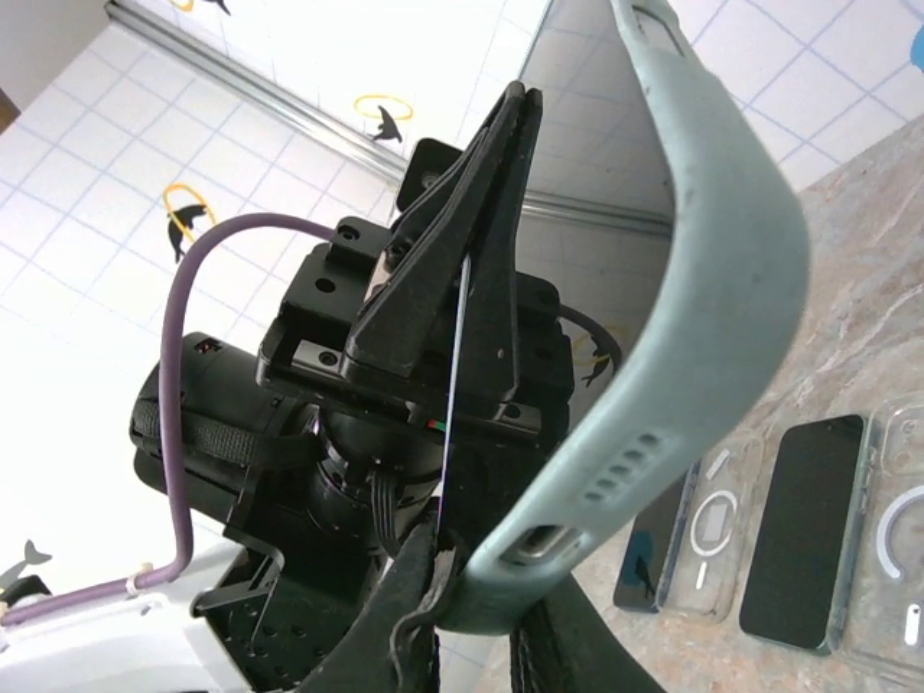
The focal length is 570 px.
whats closer to the camera the phone at (794, 605) or the case at (703, 583) Answer: phone
What's the distance between the case at (703, 583) and the phone at (794, 605), in cm? Digits only. Answer: 9.5
Actual length of the phone at (794, 605), please. Report lengths in cm. Digits only. Answer: 14.5
